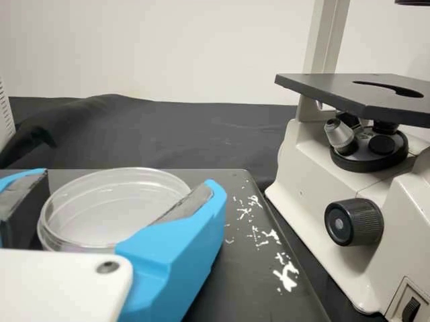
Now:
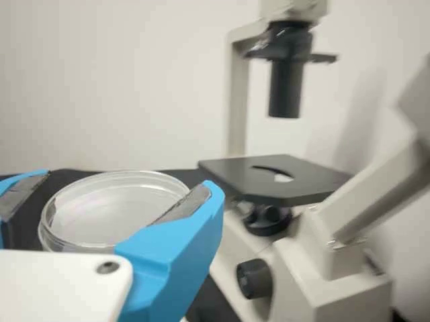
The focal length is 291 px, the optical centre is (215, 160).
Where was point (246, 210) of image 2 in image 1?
[344, 137]
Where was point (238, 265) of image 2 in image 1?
[331, 204]
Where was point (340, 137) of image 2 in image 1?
out of view
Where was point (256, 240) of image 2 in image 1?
[355, 177]
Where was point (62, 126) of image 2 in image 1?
[112, 47]
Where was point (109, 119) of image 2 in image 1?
[160, 41]
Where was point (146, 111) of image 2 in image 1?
[200, 33]
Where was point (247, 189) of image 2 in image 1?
[366, 102]
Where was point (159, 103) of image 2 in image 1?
[216, 23]
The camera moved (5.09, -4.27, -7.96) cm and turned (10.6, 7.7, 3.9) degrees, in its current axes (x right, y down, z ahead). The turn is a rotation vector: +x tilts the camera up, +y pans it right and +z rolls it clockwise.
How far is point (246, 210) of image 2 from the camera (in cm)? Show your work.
In image 1: (344, 137)
Lens distortion: small
Corrected for the turn = (344, 137) rotated by (-10.6, -7.7, -3.9) degrees = (300, 184)
Shift in x = 300 - 246 = 54 px
Pixels from centre = 300 - 215 = 85 px
Depth = (focal length * move right - pixels from centre * move ahead) / shift = (291 * 5.09 - 85 * (-7.96)) / 54 = (1481.19 - (-676.6)) / 54 = 2157.79 / 54 = 40.0 cm
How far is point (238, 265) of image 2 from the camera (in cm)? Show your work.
In image 1: (331, 204)
Lens distortion: small
Corrected for the turn = (331, 204) rotated by (-10.6, -7.7, -3.9) degrees = (296, 251)
Shift in x = 296 - 238 = 58 px
Pixels from centre = 296 - 215 = 81 px
Depth = (focal length * move right - pixels from centre * move ahead) / shift = (291 * 5.09 - 81 * (-7.96)) / 58 = (1481.19 - (-644.76)) / 58 = 2125.95 / 58 = 36.7 cm
